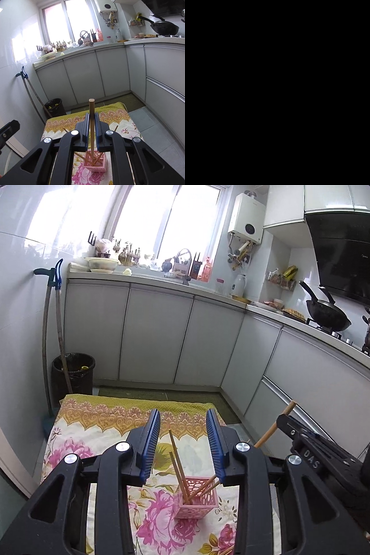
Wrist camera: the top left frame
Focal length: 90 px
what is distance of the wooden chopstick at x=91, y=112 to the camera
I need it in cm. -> 11.9
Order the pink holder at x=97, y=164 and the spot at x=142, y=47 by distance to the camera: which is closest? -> pink holder at x=97, y=164
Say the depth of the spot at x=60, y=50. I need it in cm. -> 140.6
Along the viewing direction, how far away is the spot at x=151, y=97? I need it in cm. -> 76.6
